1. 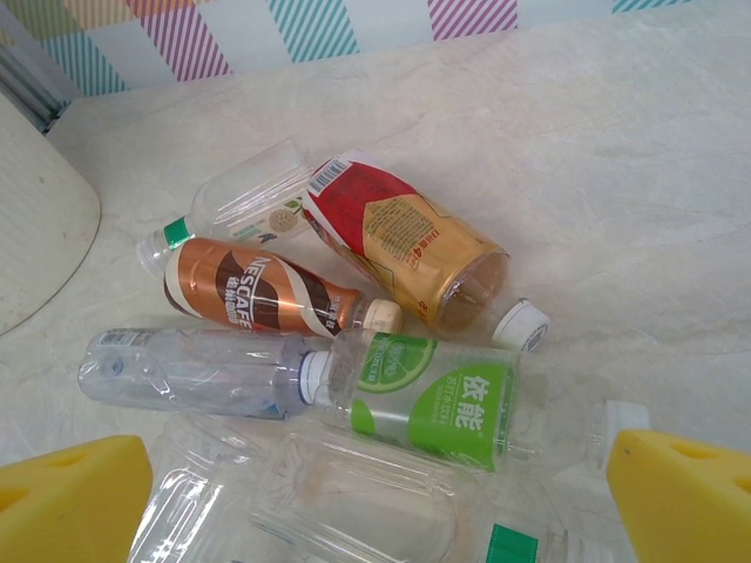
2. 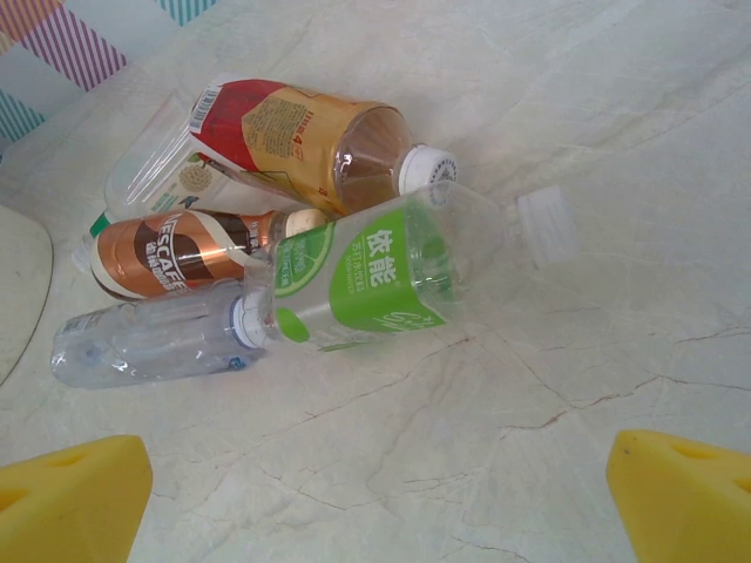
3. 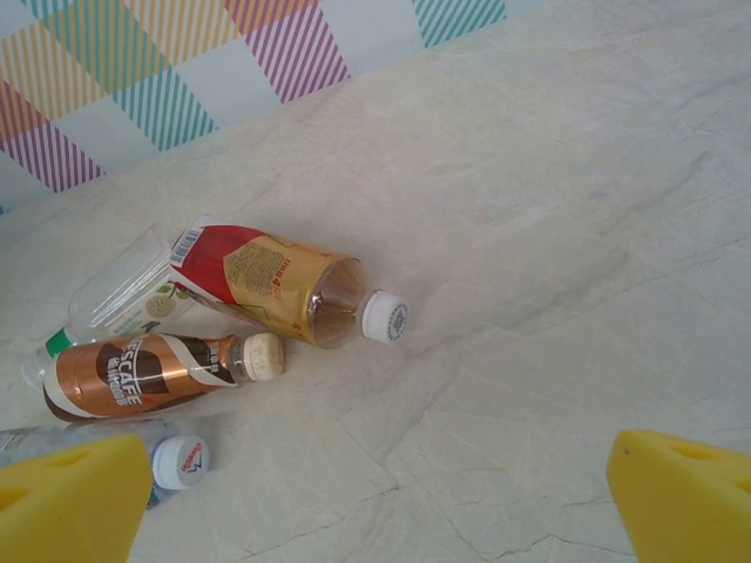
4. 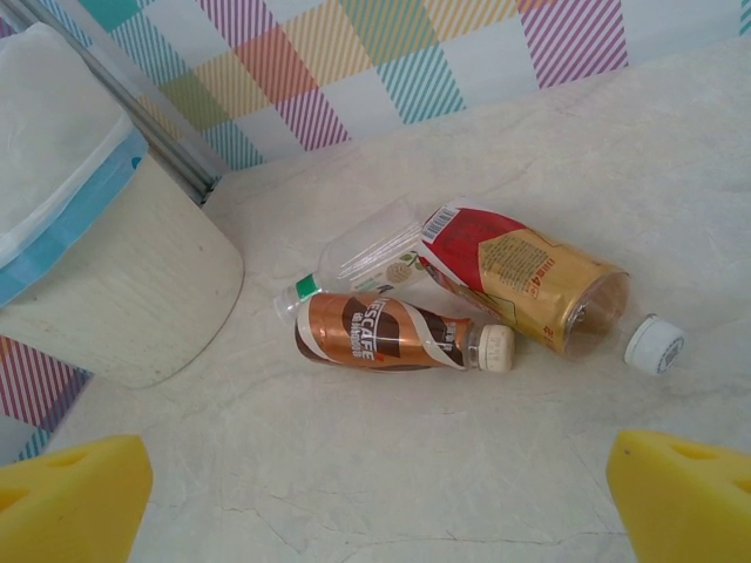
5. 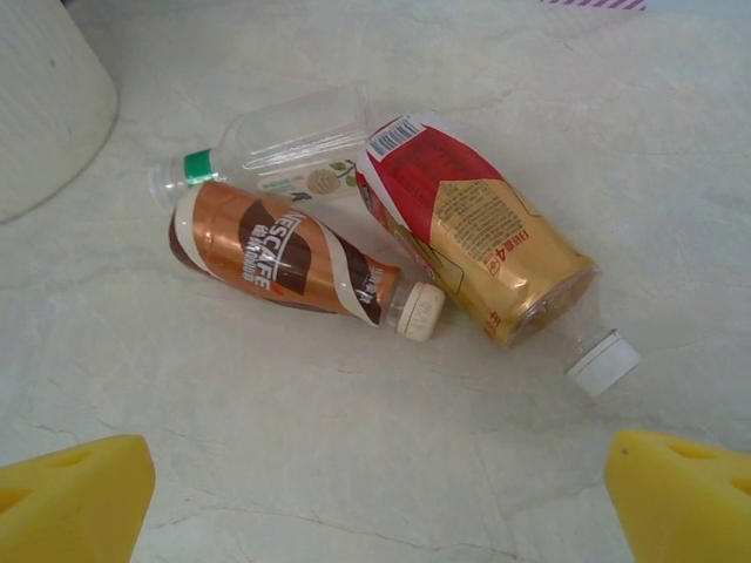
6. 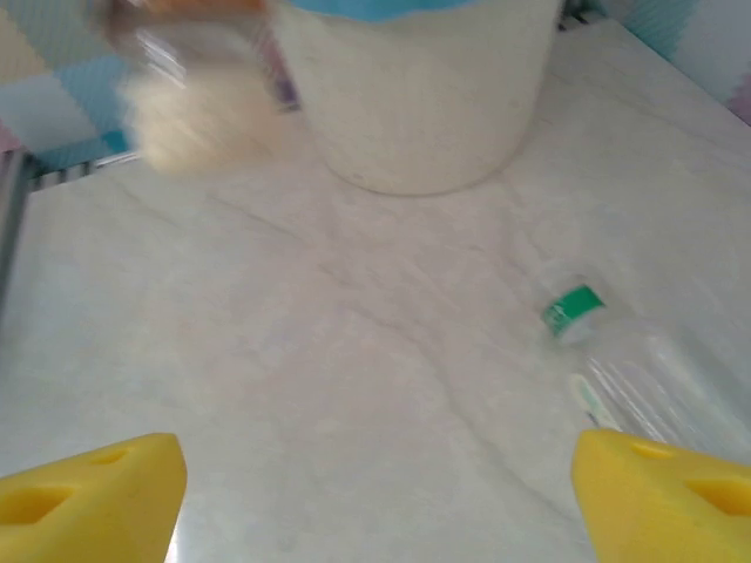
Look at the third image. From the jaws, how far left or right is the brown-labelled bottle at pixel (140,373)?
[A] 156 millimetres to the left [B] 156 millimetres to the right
[A] 156 millimetres to the left

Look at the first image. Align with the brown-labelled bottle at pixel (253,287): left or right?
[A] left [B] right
[A] left

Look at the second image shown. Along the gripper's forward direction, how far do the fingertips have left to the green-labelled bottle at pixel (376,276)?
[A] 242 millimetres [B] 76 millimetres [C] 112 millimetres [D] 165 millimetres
[C] 112 millimetres

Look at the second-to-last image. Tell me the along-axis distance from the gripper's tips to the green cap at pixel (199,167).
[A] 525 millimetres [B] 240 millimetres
[B] 240 millimetres

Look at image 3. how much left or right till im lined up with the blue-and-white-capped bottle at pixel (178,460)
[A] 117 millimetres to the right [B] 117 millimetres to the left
[B] 117 millimetres to the left

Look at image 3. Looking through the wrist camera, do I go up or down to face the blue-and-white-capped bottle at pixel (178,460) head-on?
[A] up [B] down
[B] down

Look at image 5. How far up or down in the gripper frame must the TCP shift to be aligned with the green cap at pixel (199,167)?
7 millimetres up

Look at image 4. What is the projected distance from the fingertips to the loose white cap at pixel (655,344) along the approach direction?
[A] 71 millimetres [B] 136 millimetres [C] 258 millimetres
[B] 136 millimetres

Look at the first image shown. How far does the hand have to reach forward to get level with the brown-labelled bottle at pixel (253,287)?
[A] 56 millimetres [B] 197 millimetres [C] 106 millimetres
[B] 197 millimetres

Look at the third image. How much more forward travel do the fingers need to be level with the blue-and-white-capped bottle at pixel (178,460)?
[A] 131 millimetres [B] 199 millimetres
[A] 131 millimetres

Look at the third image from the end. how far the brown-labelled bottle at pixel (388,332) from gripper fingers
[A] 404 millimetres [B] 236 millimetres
[B] 236 millimetres

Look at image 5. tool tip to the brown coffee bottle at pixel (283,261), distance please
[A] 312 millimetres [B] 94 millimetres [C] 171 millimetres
[C] 171 millimetres

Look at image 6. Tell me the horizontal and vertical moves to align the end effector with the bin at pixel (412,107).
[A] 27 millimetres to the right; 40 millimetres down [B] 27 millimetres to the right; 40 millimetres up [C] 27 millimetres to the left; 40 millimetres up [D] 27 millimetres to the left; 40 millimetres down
[B] 27 millimetres to the right; 40 millimetres up

